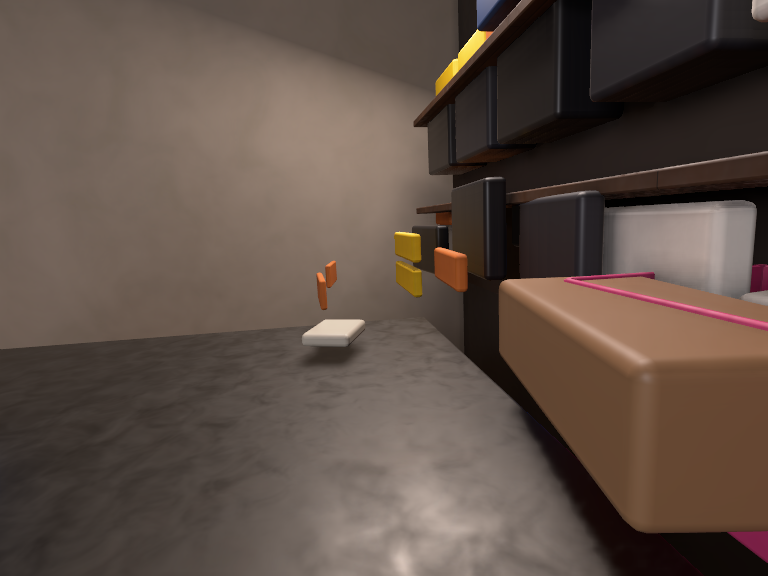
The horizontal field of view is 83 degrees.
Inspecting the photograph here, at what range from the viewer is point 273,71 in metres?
2.210

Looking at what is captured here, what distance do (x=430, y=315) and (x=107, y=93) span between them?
2.006 metres

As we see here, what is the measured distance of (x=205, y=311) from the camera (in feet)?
7.666

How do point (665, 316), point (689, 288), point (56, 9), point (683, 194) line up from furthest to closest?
point (56, 9)
point (683, 194)
point (689, 288)
point (665, 316)

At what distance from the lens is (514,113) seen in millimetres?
1149

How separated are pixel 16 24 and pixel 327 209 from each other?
165.8 centimetres

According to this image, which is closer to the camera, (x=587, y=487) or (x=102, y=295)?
(x=587, y=487)

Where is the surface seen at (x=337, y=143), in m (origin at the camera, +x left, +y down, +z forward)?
(0.247, -0.768, 2.304)

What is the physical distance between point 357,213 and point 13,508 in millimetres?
2020

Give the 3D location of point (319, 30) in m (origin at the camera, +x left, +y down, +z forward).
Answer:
(0.329, -1.314, 2.212)

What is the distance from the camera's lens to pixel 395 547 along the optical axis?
1.299ft

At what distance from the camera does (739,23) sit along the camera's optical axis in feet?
1.868

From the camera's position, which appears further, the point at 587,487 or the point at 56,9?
the point at 56,9

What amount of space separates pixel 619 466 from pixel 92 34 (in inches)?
106.80

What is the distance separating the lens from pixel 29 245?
7.122ft

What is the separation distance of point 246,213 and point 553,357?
2.108 meters

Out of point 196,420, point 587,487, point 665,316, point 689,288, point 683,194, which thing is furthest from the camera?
point 683,194

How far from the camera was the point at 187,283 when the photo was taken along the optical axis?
2.302 meters

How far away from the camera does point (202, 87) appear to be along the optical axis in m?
2.175

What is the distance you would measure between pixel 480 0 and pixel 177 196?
168.9cm

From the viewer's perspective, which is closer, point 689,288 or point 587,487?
point 587,487

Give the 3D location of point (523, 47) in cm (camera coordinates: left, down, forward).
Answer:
(-34.7, -59.7, 107.7)

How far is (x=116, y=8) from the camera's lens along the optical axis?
6.803 ft
